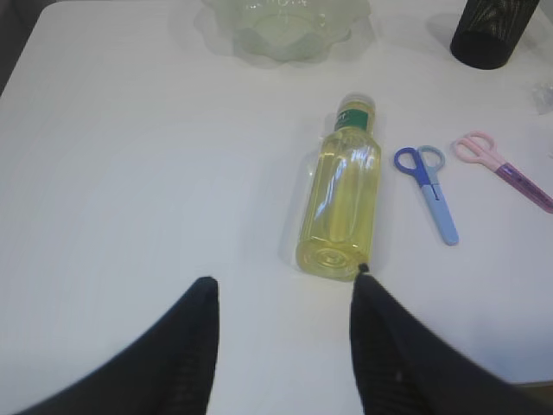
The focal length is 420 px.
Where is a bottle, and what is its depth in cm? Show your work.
Position in the image: (339, 220)
Edge pixels: (314, 179), (376, 194)
Apparent size = √((376 − 314)² + (194 − 179)²) = 64 px
True size ≈ 5.7 cm
Distance from the camera = focal length × true size ÷ apparent size = 420 × 5.7 ÷ 64 = 37.4 cm
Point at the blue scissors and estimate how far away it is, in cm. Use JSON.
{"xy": [425, 173], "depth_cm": 45.0}
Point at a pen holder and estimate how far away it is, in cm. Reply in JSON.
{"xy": [492, 25], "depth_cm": 52.9}
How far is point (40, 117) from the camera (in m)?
0.498
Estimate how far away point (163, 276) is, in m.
0.379
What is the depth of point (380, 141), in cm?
48.7
